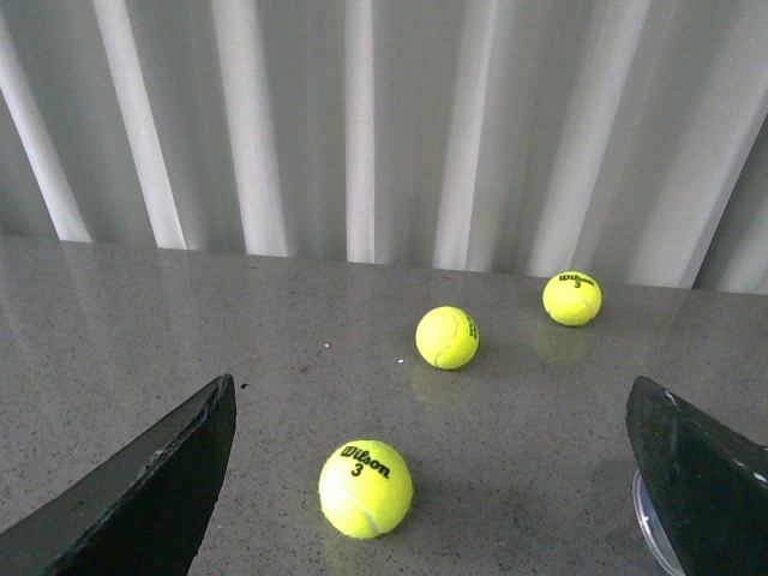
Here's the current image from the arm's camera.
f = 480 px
Query: Depth of the yellow ball at (447, 330) from the viewer? No need to be exact.
Result: 0.49 m.
Query: Hey, how wide's the yellow ball at (447, 330)? No need to be exact.
Result: 0.06 m.
